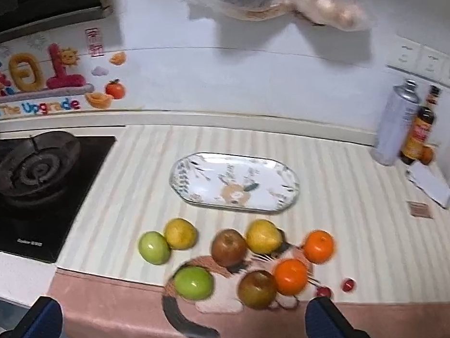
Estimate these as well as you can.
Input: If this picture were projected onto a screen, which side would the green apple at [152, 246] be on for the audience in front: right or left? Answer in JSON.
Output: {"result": "left"}
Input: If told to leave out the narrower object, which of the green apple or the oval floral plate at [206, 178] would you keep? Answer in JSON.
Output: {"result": "the oval floral plate"}
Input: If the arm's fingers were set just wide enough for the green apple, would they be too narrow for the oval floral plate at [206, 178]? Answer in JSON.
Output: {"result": "yes"}
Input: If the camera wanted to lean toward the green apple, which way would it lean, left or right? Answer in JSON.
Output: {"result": "left"}
